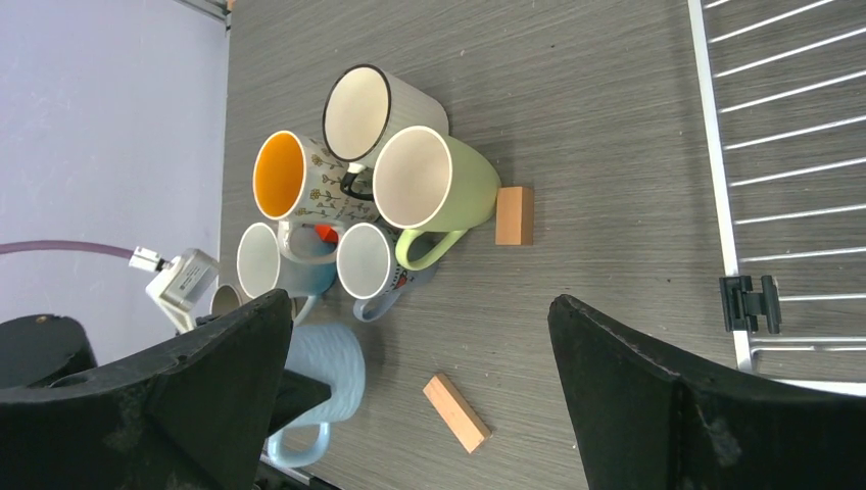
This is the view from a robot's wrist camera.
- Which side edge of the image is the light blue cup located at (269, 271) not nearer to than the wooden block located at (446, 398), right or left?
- Right
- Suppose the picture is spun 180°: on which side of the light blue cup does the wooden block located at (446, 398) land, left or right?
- Left
